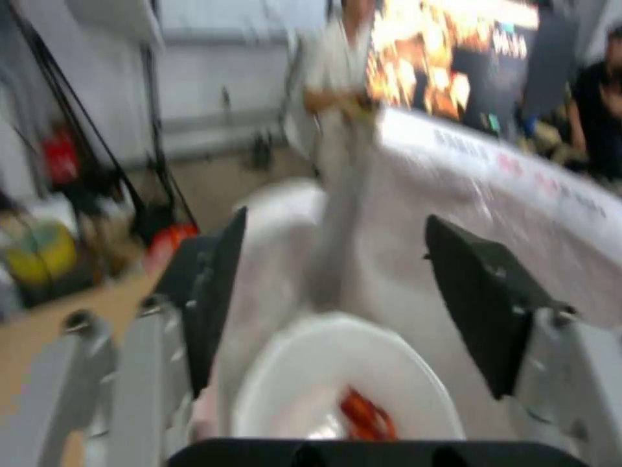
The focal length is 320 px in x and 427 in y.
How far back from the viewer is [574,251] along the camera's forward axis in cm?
27.6

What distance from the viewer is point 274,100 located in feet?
11.757

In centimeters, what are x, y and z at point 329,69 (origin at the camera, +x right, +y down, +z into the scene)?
(10.9, -78.2, 198.1)

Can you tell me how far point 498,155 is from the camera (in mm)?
325

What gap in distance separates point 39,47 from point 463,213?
2581 millimetres

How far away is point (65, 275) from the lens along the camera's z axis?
771 millimetres

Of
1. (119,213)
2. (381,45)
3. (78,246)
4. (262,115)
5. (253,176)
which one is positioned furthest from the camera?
(262,115)

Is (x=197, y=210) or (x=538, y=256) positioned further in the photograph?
(x=197, y=210)

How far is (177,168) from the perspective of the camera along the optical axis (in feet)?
9.230

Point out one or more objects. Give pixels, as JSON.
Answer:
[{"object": "white round bowl", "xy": [343, 379]}]

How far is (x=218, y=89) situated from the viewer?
3178mm

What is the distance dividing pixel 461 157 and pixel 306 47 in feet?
6.518

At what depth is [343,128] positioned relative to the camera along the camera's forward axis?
1883 millimetres

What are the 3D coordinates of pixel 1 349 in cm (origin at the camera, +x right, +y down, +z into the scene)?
(-48.5, 13.3, 48.7)

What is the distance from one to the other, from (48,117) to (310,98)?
1.822 metres

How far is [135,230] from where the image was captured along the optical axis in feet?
6.031

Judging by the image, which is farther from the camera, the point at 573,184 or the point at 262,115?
the point at 262,115

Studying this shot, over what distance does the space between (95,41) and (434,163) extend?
2.847 meters
